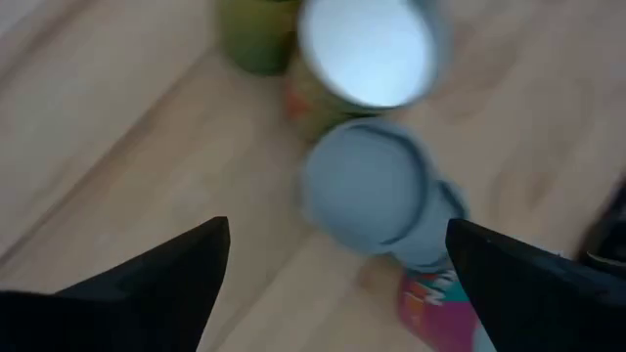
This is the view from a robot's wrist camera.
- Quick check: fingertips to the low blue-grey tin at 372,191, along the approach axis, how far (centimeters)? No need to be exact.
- Around 6 centimeters forward.
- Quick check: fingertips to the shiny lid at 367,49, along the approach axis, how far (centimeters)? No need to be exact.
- Around 6 centimeters forward.
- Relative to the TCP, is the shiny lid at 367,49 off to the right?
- yes
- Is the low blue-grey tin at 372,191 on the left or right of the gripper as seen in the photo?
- From what I can see, right.
